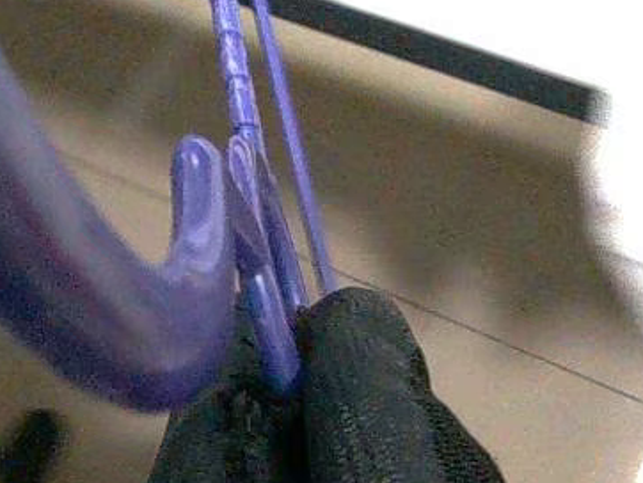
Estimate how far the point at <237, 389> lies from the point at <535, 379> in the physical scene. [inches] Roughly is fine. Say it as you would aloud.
Thirty-five inches.
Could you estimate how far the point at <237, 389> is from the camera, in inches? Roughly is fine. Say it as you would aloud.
Three inches.
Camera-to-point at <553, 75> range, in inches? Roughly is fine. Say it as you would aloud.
Ten inches.
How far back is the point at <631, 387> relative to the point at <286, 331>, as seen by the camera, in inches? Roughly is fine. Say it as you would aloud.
Thirty-two inches.
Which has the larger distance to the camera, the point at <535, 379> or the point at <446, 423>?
The point at <535, 379>.
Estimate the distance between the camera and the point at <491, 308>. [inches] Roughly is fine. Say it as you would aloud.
Thirty-six inches.
